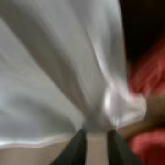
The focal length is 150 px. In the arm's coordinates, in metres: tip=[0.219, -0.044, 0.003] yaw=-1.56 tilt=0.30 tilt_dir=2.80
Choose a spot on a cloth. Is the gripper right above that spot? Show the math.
Cloth: at (112, 107)
Going straight down, the gripper lands at: (99, 112)
Offset right in the image ~ 0.009 m
Offset up in the image ~ 0.005 m
Image right, in the arm's axes = (cos(yaw), sin(yaw)) = (cos(-1.56), sin(-1.56)) = (0.011, -1.000)
Image up, in the arm's axes = (-sin(yaw), cos(yaw)) = (1.000, 0.011)
Move = offset right * image right + offset up * image up = 0.009 * (0.011, -1.000) + 0.005 * (1.000, 0.011) = (0.005, -0.009) m
New position = tip + move = (0.219, -0.044) + (0.005, -0.009) = (0.224, -0.053) m
Length of the move = sqrt(0.005**2 + (-0.009)**2) = 0.010 m
Lined up (within 0.02 m)? 0.010 < 0.02, so yes
